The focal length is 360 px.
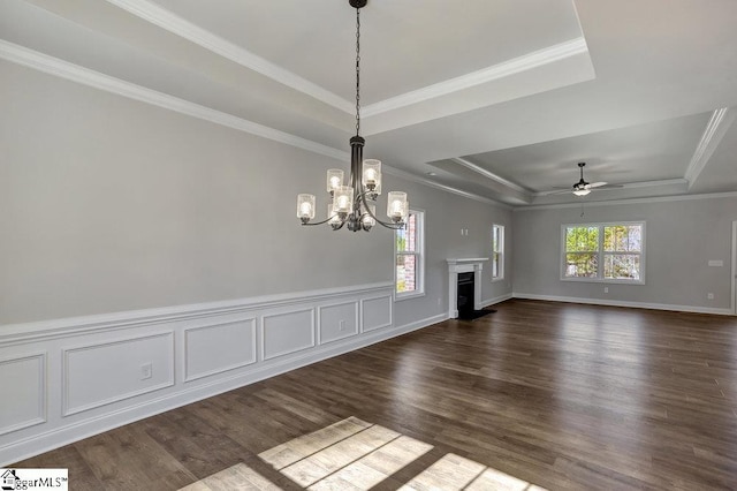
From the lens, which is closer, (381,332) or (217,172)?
(217,172)

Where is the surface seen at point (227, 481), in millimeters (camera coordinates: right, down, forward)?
(-849, 1417, 2160)

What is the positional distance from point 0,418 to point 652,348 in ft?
22.7

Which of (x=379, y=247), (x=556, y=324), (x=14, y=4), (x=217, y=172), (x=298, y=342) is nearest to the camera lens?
(x=14, y=4)

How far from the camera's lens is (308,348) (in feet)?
14.2

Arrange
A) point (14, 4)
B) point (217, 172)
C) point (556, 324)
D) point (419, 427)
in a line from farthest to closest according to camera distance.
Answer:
1. point (556, 324)
2. point (217, 172)
3. point (419, 427)
4. point (14, 4)

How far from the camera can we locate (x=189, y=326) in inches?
128

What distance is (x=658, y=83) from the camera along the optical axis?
107 inches

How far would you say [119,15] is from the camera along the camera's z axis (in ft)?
7.31

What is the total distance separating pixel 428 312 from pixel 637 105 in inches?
174

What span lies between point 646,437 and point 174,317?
3.87 meters

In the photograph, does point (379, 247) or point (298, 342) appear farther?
point (379, 247)

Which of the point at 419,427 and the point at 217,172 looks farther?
the point at 217,172

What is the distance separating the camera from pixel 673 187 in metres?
7.70

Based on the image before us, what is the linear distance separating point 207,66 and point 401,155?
2.61 m

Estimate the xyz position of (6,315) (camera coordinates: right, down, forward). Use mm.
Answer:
(-2352, 453, 2332)

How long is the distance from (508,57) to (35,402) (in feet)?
14.0

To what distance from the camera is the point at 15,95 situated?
2.37 metres

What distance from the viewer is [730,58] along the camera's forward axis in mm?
2352

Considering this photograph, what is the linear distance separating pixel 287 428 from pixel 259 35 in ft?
9.77

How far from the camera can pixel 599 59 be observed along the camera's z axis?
241 cm

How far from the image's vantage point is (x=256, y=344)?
3.79 meters

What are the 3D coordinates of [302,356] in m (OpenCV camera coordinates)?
(-0.78, 1.32, 4.25)
